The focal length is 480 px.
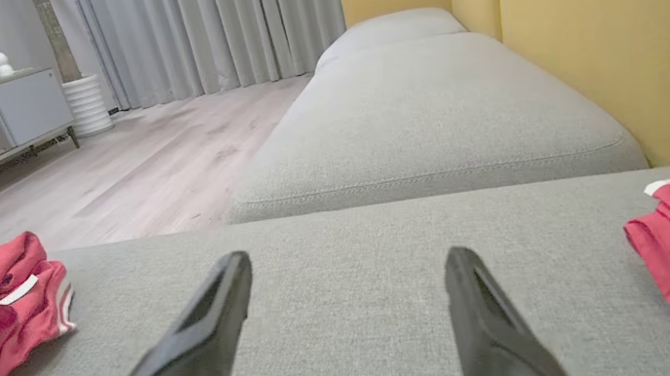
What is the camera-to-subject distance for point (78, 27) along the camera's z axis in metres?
3.72

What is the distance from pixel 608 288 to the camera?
0.27 meters

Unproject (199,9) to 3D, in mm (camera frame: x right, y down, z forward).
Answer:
(-994, -1311, 3680)

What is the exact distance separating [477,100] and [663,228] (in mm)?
510

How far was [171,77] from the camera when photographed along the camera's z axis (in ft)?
12.79

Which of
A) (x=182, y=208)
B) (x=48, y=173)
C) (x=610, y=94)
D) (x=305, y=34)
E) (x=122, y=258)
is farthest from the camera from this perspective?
(x=305, y=34)

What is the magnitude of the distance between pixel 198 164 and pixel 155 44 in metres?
2.10

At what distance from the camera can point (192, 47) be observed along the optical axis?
379.2 cm

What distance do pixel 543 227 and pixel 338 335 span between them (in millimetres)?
170

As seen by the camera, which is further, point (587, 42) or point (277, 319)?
point (587, 42)

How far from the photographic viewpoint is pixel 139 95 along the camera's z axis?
156.21 inches

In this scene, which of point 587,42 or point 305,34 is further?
point 305,34

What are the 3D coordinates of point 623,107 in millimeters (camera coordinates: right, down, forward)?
(402, -112, 673)

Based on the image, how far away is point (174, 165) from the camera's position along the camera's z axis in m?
2.18

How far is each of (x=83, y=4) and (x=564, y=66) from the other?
380.4 cm

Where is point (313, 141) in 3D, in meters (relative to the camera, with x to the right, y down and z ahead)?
(-0.031, -0.068, 0.733)

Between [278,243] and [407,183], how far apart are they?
0.25m

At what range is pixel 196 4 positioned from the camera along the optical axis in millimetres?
3671

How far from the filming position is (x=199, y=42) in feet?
12.39

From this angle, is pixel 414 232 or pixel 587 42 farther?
pixel 587 42

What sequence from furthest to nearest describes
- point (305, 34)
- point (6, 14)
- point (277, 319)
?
point (305, 34), point (6, 14), point (277, 319)

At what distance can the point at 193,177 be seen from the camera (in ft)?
6.40

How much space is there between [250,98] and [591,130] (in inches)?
111.92
